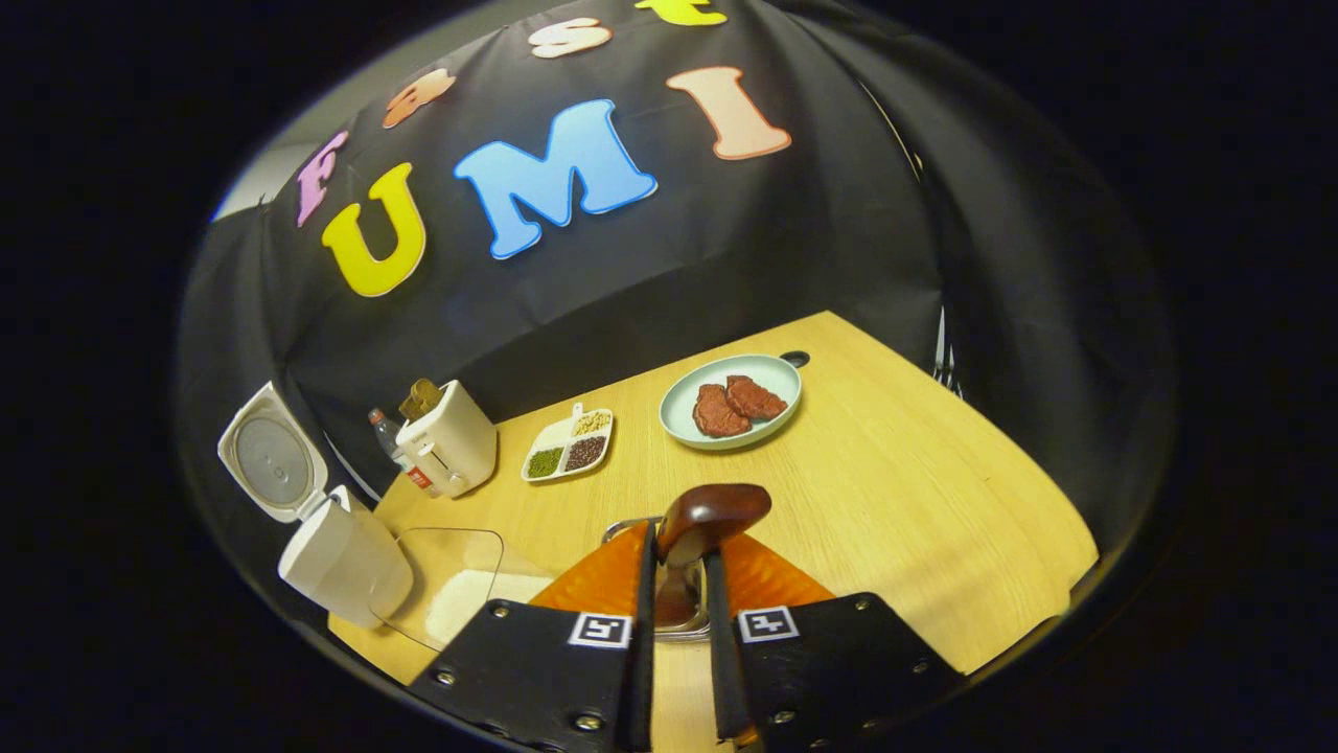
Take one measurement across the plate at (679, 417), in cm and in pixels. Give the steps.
Real size ≈ 19.5 cm
Opposite edges: (660, 421), (802, 385)
Size in pixels = √((802 − 660)² + (421 − 385)²) = 146 px
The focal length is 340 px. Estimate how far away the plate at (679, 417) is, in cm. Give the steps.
Depth = focal length × real size ÷ size in pixels = 340 × 19.5 ÷ 146 = 45.4 cm
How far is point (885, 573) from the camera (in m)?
0.174
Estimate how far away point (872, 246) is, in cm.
52.5
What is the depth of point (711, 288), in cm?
58.8
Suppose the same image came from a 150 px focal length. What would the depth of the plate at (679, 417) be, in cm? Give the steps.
Depth = focal length × real size ÷ size in pixels = 150 × 19.5 ÷ 146 = 20.0 cm
